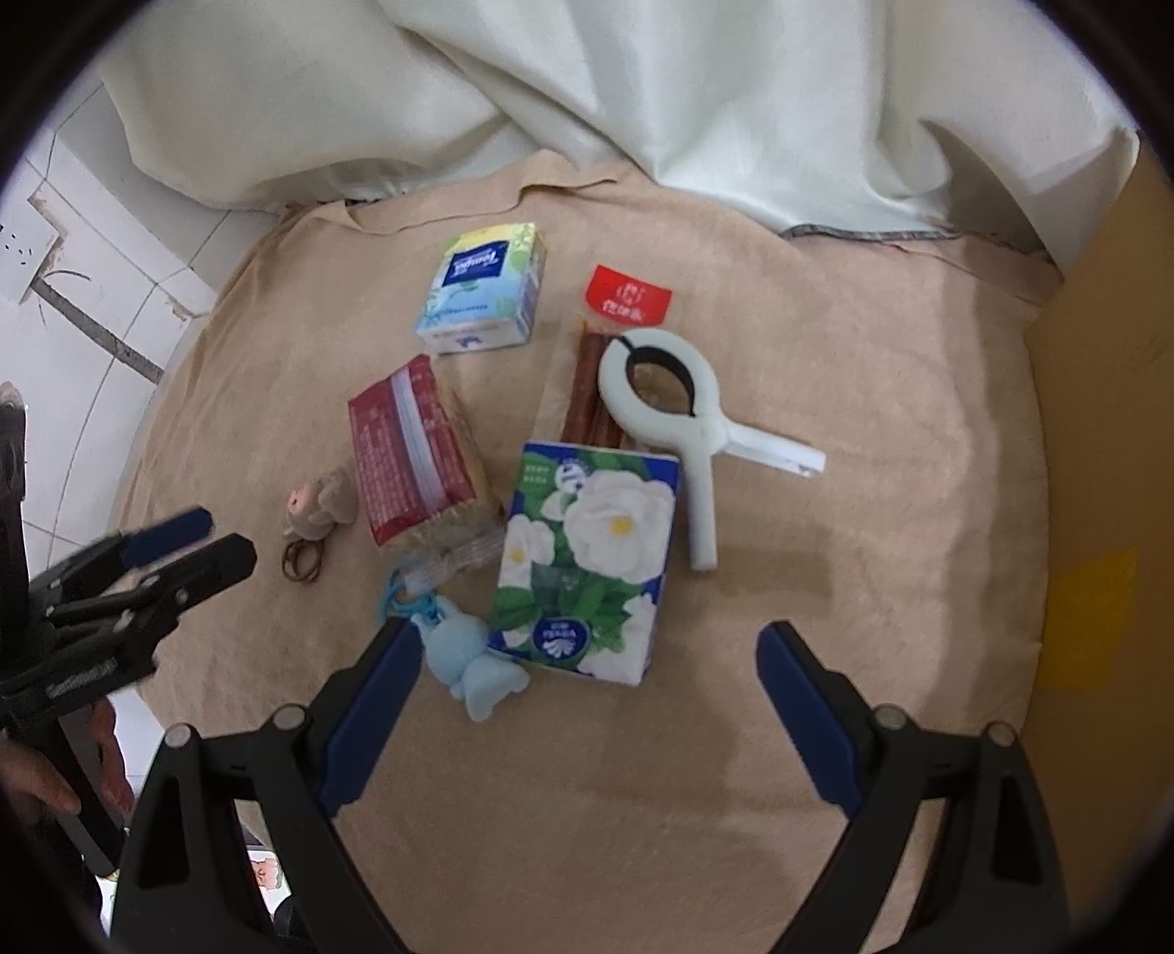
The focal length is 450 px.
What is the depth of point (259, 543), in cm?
20.2
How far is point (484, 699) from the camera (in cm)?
14.0
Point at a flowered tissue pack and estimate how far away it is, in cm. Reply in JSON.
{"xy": [588, 528], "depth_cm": 13.7}
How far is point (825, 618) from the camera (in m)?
0.14
